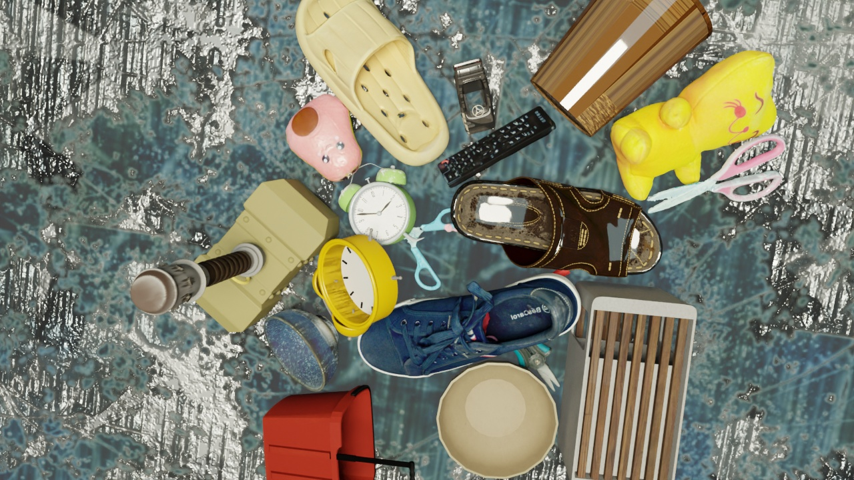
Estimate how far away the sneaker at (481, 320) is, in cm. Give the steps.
Edge pixels: (360, 355), (578, 292)
Real size across the line of sight ≈ 27.3 cm
Size in the image = √((578 - 360)² + (355 - 292)²) = 227 px
Focal length ≈ 610 px
Distance from the camera = focal length · real size / size in the image = 610 · 27.3 / 227 = 73.4 cm
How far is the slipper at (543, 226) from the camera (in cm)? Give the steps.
Edge pixels: (452, 213), (660, 237)
Real size across the line of sight ≈ 25.8 cm
Size in the image = √((660 - 452)² + (237 - 213)²) = 209 px
Distance from the camera = focal length · real size / size in the image = 610 · 25.8 / 209 = 75.3 cm
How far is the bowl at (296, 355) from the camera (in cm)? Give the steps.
Edge pixels: (307, 311), (307, 389)
Real size across the line of sight ≈ 10.0 cm
Size in the image = 389 - 311 = 78 px
Distance from the camera = focal length · real size / size in the image = 610 · 10.0 / 78 = 78.2 cm
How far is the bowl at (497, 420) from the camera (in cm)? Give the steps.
Edge pixels: (436, 420), (558, 420)
Real size across the line of sight ≈ 15.8 cm
Size in the image = 558 - 436 = 122 px
Distance from the camera = focal length · real size / size in the image = 610 · 15.8 / 122 = 79.0 cm
